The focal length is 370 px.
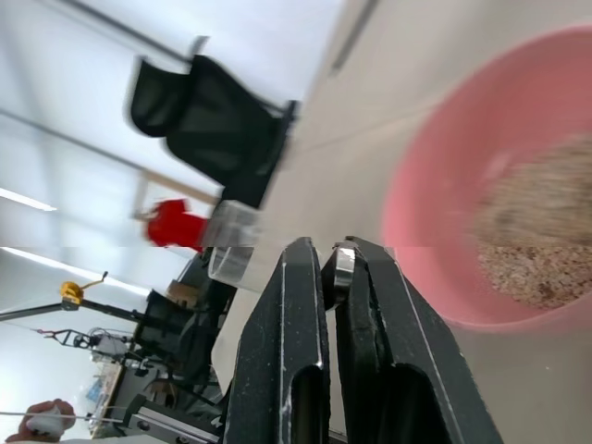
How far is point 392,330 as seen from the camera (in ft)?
0.203

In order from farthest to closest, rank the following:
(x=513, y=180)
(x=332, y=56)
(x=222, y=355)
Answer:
(x=332, y=56) → (x=222, y=355) → (x=513, y=180)

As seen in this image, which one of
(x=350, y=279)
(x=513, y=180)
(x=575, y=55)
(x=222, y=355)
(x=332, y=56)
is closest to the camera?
(x=350, y=279)

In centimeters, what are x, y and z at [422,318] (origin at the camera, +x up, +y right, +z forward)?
(-1.8, 2.3, 6.5)

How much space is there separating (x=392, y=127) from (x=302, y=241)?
302 millimetres

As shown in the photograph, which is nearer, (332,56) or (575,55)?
(575,55)

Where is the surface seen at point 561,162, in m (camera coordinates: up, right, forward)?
(0.027, 0.124, 0.170)

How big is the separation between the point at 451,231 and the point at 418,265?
35 millimetres

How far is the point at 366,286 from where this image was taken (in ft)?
0.244

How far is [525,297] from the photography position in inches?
6.36

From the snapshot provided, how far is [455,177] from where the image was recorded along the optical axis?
8.30 inches

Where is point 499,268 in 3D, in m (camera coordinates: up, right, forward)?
(-0.024, 0.099, 0.177)

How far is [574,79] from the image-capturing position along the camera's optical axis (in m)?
0.158

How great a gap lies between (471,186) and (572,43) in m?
0.080

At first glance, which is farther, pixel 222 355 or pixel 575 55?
pixel 222 355

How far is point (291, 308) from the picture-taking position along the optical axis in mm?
65

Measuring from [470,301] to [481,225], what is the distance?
4.8 centimetres

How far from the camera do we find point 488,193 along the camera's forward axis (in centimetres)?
19.8

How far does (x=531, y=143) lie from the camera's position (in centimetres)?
18.5

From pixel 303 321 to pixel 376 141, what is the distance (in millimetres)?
345

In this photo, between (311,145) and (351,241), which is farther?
(311,145)

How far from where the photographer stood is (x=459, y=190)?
0.210 m

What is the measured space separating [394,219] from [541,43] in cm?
10.3
